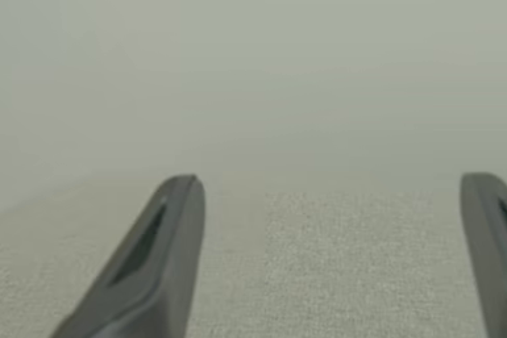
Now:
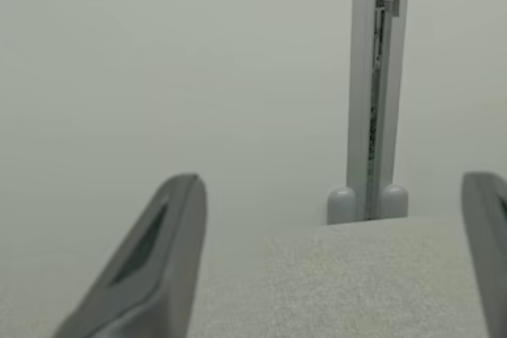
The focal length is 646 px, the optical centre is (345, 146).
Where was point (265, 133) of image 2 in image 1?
[480, 114]
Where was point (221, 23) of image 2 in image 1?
[456, 8]
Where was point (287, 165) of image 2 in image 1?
[496, 146]
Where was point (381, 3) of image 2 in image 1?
out of view
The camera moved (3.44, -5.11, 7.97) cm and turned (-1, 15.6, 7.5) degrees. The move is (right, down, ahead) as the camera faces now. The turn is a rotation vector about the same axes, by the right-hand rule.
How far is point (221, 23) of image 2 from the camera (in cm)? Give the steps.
In image 1: (456, 8)
Lens distortion: small
With the camera's turn undone = (456, 8) rotated by (1, -15.6, -7.5) degrees = (260, -5)
Parallax in x = 260 - 221 = 39 px
Pixels from centre = 260 - 345 = -85 px
Depth = (focal length * move right - pixels from centre * move ahead) / parallax = (646 * 3.44 - (-85) * 7.97) / 39 = (2222.24 - (-677.45)) / 39 = 2899.69 / 39 = 74.4 cm
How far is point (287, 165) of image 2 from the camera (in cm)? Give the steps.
In image 1: (496, 146)
Lens distortion: small
With the camera's turn undone = (496, 146) rotated by (1, -15.6, -7.5) degrees = (316, 127)
Parallax in y = 127 - 165 = -38 px
Pixels from centre = 127 - 146 = -19 px
Depth = (focal length * move down - pixels from centre * move ahead) / parallax = (646 * (-5.11) - (-19) * 7.97) / (-38) = (-3301.06 - (-151.43)) / (-38) = -3149.63 / (-38) = 82.9 cm
